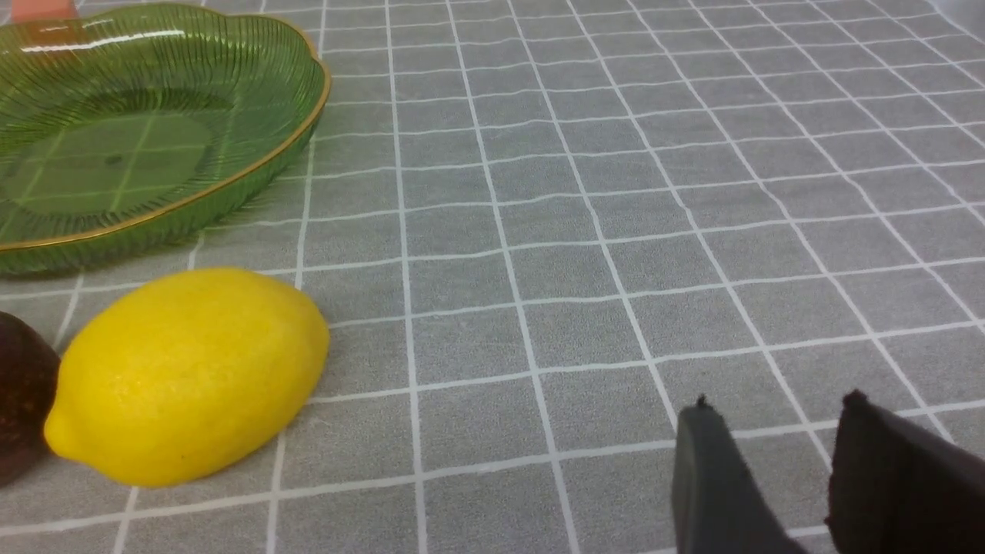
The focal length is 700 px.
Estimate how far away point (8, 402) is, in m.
0.225
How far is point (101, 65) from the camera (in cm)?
43.7
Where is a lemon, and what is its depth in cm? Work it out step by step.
Position in the image: (189, 372)
Edges: (134, 291), (232, 463)
Apparent size = √((232 − 134)² + (463 − 291)²) = 198 px
Physical size ≈ 6.5 cm
Depth = focal length × physical size ÷ apparent size = 700 × 6.5 ÷ 198 = 23.0 cm
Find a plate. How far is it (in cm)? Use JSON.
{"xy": [165, 95], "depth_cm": 44.0}
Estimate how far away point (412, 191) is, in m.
0.368
